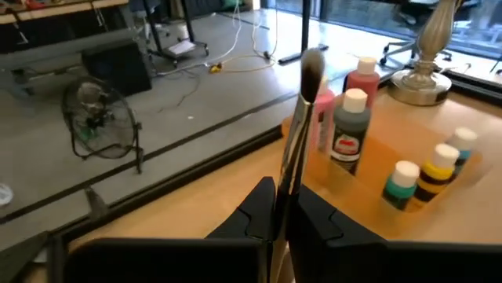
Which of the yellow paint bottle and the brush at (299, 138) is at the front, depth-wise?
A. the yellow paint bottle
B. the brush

B

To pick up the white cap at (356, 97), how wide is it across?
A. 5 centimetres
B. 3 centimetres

B

